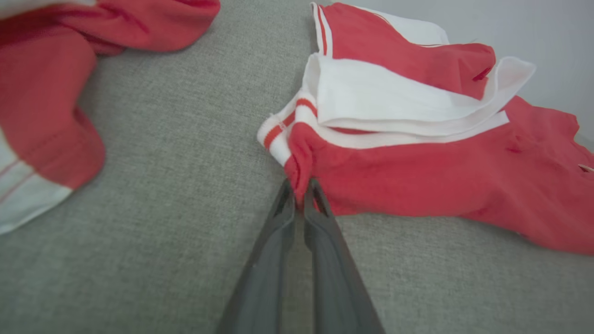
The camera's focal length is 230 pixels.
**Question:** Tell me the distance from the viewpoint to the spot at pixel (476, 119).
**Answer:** 0.123 metres

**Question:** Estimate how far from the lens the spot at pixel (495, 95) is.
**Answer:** 0.120 metres

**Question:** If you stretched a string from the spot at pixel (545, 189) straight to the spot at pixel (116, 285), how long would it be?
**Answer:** 0.243 metres

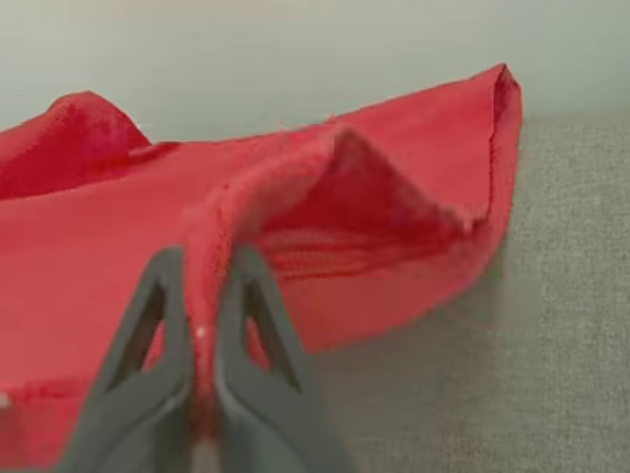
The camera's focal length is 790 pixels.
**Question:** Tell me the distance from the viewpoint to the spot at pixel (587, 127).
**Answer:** 0.309 metres

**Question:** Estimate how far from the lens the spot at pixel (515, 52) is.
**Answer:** 0.451 metres

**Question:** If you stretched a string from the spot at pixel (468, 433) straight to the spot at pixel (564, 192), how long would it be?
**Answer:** 0.102 metres

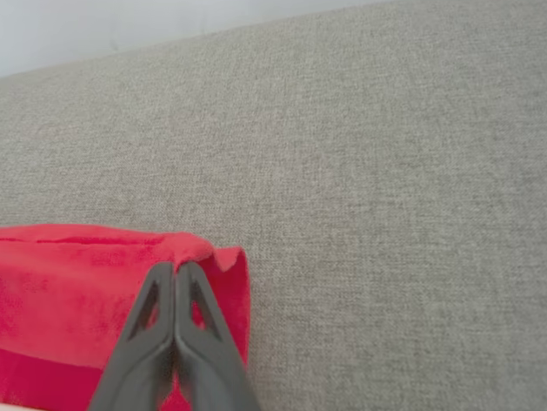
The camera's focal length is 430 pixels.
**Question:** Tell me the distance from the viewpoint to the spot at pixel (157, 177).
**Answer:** 0.189 metres

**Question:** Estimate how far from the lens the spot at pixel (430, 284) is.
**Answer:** 0.141 metres

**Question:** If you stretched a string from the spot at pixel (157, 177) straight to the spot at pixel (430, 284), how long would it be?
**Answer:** 0.116 metres

